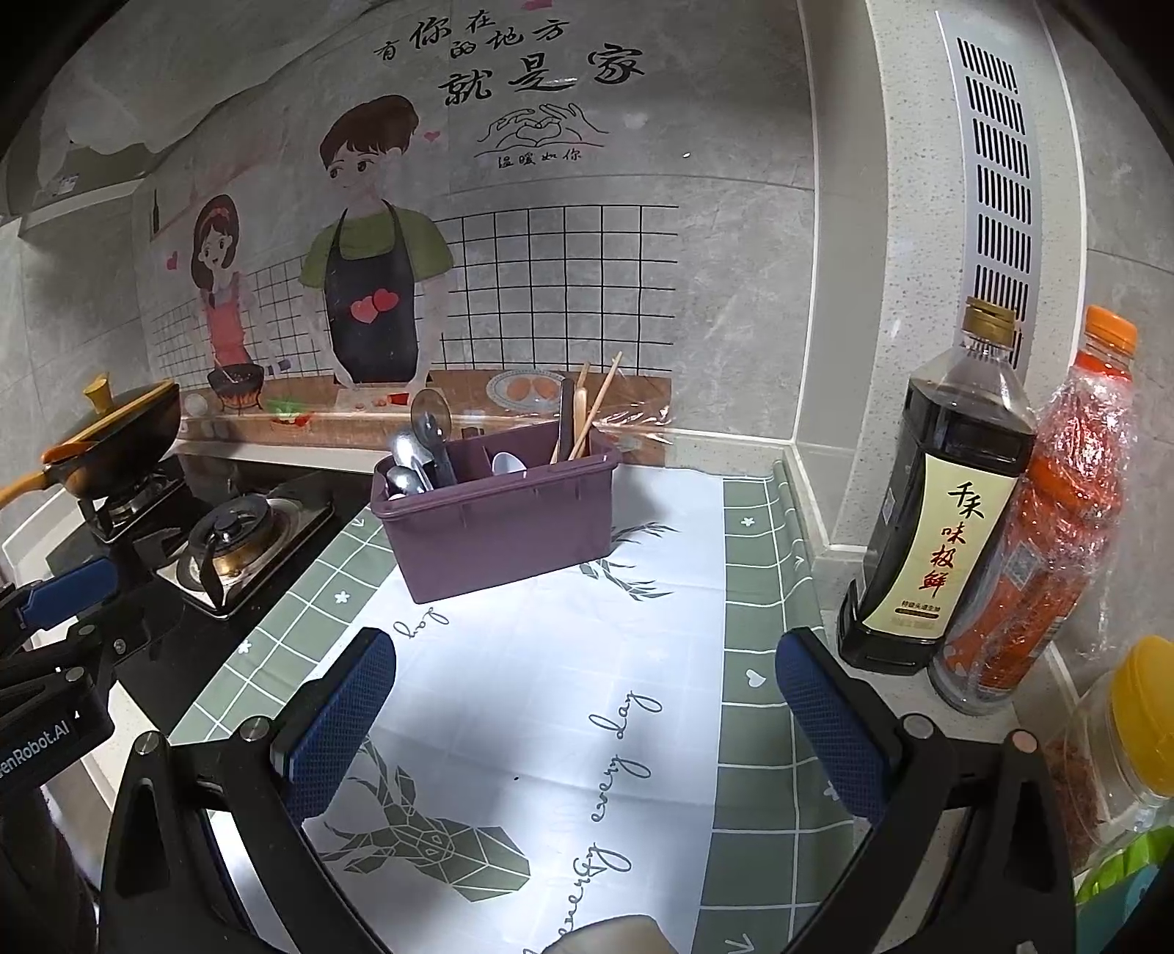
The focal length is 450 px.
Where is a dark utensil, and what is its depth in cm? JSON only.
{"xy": [438, 432], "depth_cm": 37.4}
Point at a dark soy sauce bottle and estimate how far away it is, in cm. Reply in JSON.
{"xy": [968, 422], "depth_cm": 17.6}
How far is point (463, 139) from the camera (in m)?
0.38
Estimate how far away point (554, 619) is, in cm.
34.5
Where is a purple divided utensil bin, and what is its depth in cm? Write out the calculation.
Location: (486, 531)
Opposite edges: (386, 534), (611, 480)
Apparent span = √((611 - 386)² + (534 - 480)²) = 231 px
Real span ≈ 18.2 cm
Distance = focal length · real span / apparent span = 450 · 18.2 / 231 = 35.5 cm
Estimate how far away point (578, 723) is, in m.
0.27
